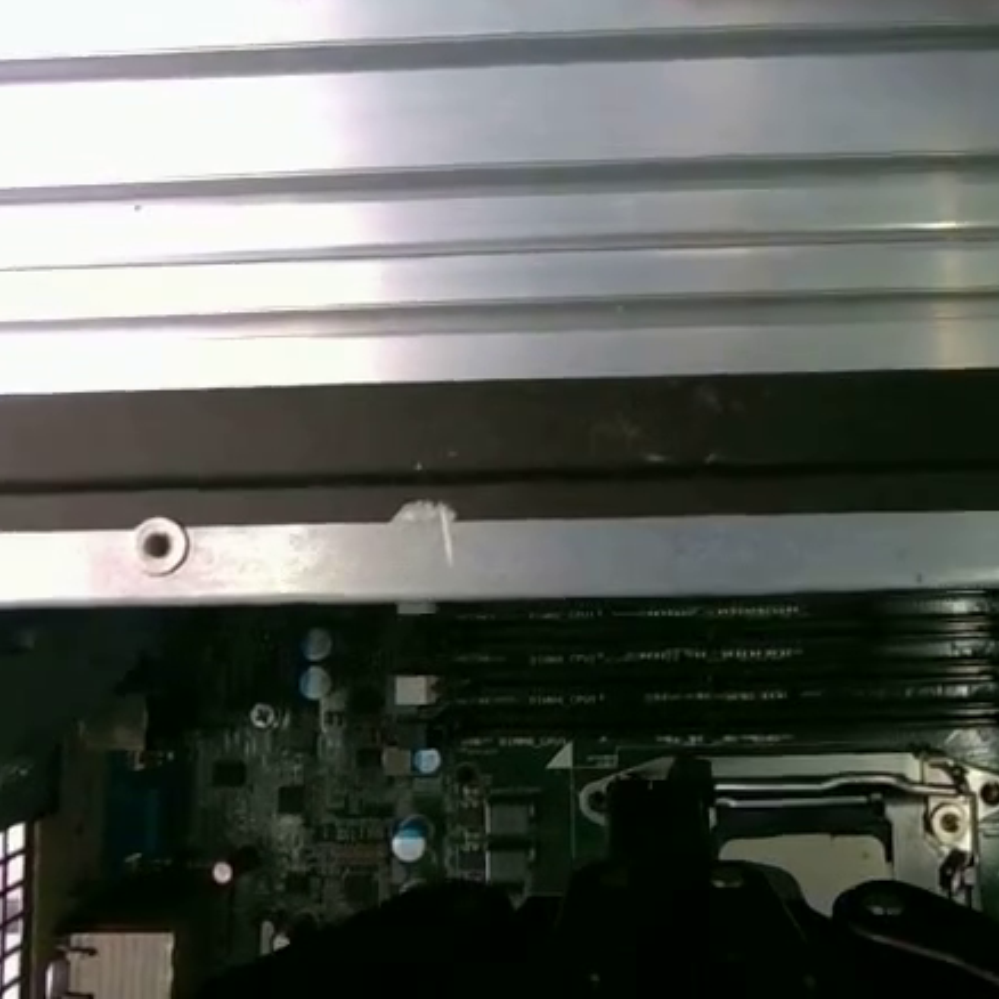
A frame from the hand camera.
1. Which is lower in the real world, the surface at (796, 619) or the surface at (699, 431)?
The surface at (796, 619)
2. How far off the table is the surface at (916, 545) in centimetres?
Approximately 18.1cm
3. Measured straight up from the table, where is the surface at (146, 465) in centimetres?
Approximately 18.0cm
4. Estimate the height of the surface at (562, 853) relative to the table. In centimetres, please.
Approximately 3.6cm
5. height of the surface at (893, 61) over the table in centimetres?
Approximately 0.0cm
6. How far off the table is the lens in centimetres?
Approximately 25.7cm
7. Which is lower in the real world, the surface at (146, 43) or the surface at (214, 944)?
The surface at (146, 43)
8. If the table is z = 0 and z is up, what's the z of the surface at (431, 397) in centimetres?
Approximately 18.1cm
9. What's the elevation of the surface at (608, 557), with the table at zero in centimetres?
Approximately 18.0cm
